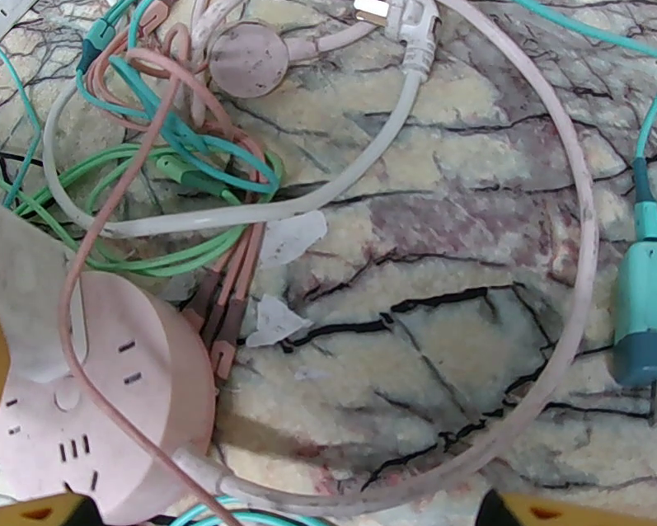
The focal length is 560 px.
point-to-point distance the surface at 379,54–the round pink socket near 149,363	170 millimetres
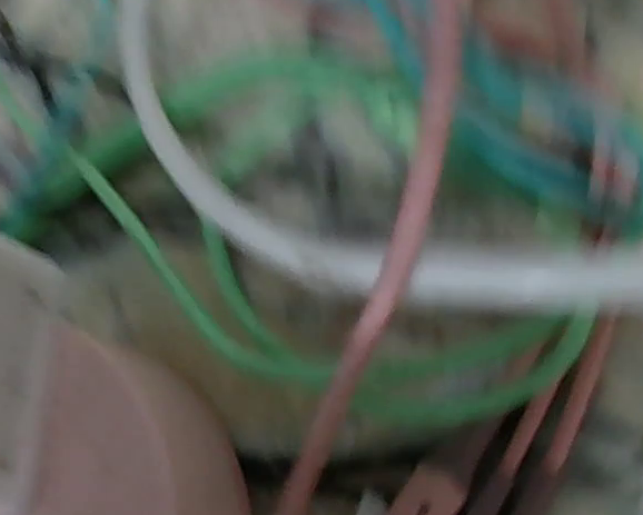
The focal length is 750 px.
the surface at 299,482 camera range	139 millimetres
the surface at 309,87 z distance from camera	167 millimetres
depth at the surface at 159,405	133 millimetres
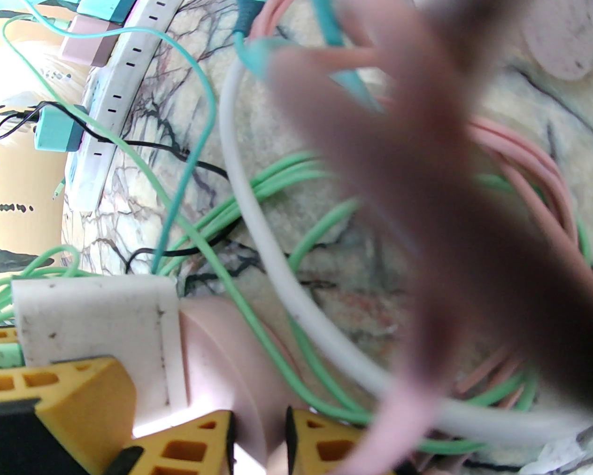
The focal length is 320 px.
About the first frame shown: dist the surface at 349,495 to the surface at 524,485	60 millimetres
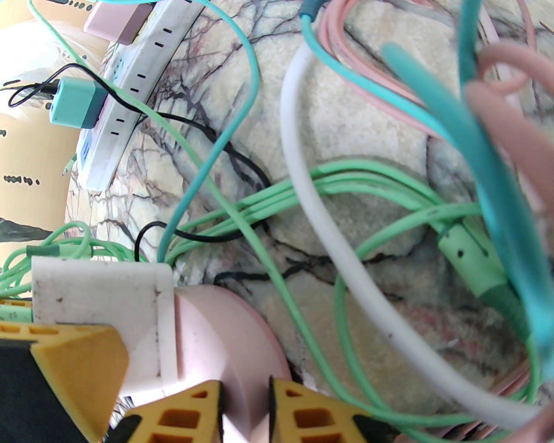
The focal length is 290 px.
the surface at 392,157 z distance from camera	84 millimetres
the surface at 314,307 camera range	101 millimetres
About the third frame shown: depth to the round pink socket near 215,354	96 millimetres
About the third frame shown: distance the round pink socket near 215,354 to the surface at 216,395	16 millimetres
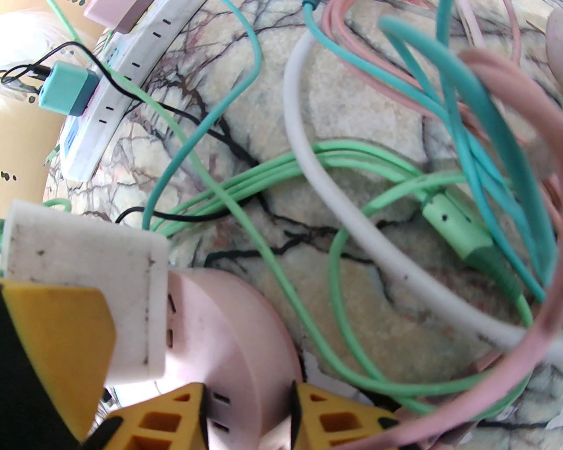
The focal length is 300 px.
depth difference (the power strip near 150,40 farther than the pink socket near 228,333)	90 millimetres
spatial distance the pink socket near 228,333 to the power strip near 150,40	210 millimetres
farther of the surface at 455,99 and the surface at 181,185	the surface at 181,185
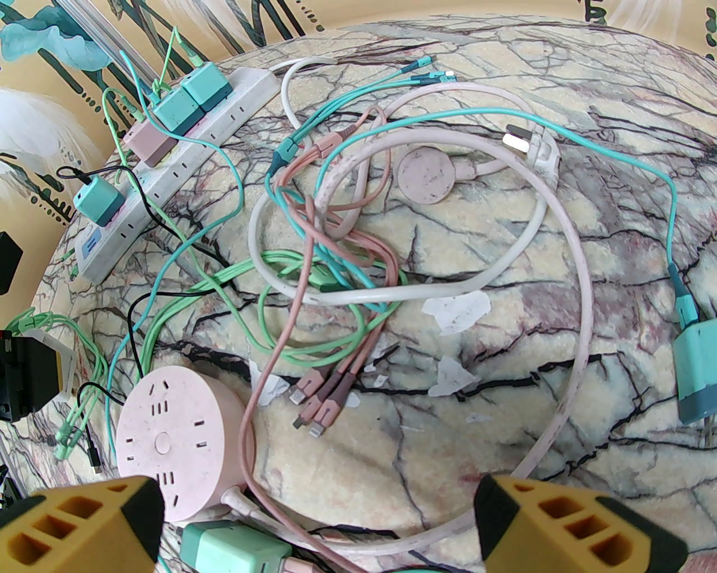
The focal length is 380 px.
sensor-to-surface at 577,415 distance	138 millimetres
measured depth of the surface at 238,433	192 millimetres
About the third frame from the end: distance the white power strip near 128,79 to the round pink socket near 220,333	195 millimetres
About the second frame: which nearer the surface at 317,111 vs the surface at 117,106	the surface at 317,111
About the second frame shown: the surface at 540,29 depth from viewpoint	146 millimetres
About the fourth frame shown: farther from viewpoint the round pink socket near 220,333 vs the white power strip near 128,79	the white power strip
